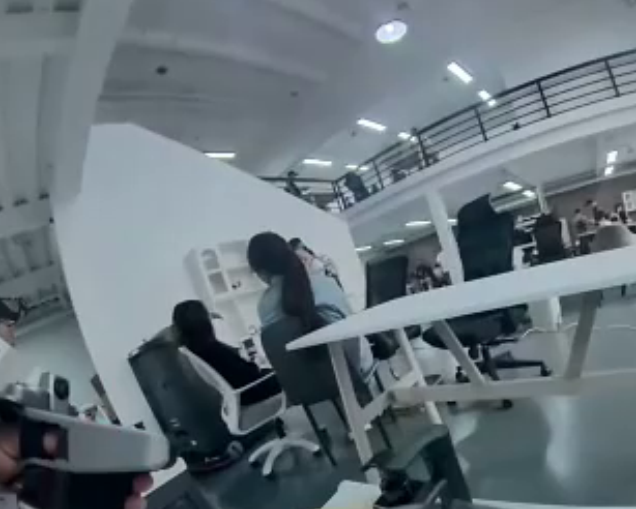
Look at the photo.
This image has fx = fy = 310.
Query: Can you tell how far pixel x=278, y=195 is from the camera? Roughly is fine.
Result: 5.0 m
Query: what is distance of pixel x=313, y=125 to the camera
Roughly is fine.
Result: 6.4 m
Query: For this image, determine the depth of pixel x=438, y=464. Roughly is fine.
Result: 0.3 m
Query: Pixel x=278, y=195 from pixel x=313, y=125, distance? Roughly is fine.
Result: 2.2 m
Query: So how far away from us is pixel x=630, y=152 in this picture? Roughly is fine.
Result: 3.9 m
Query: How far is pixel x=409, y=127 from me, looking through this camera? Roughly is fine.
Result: 6.1 m
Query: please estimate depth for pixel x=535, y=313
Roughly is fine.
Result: 2.2 m
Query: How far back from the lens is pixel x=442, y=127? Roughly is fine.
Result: 5.8 m
